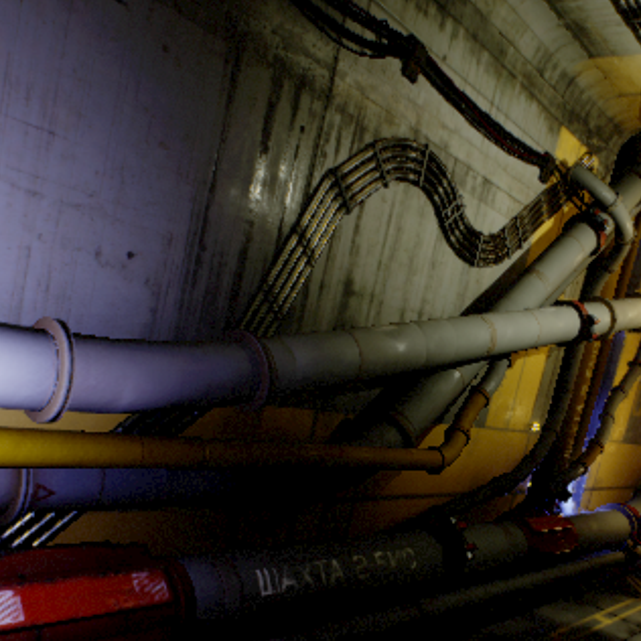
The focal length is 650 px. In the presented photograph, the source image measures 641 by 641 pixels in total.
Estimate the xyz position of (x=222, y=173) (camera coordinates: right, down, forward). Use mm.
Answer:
(-762, -1184, 6130)

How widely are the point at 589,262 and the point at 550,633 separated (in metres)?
5.75

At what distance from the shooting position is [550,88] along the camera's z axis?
9.14 meters

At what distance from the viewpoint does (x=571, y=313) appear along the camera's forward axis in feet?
27.1

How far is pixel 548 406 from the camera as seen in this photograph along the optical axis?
1063 cm

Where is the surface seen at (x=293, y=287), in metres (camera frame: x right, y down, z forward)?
(-0.21, -0.28, 6.70)

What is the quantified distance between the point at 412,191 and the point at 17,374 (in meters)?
4.90

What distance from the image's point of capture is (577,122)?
9728 millimetres

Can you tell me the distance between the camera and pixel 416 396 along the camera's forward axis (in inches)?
288

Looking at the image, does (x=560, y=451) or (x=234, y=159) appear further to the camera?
(x=560, y=451)

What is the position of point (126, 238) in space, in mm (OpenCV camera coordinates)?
(-1441, -572, 5663)

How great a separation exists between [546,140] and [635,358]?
17.4 ft

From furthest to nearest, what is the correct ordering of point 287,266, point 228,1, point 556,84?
point 556,84 → point 287,266 → point 228,1

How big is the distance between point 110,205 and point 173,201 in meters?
0.51

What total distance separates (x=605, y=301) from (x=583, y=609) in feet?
14.4

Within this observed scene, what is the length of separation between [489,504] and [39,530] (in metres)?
6.77

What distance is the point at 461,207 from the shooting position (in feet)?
26.7

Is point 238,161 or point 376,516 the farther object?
point 376,516

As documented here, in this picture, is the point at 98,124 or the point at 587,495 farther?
the point at 587,495

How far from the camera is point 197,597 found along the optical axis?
4.97m

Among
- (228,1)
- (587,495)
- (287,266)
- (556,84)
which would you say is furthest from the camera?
(587,495)

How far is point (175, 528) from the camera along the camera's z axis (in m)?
6.23

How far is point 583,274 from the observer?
34.9ft
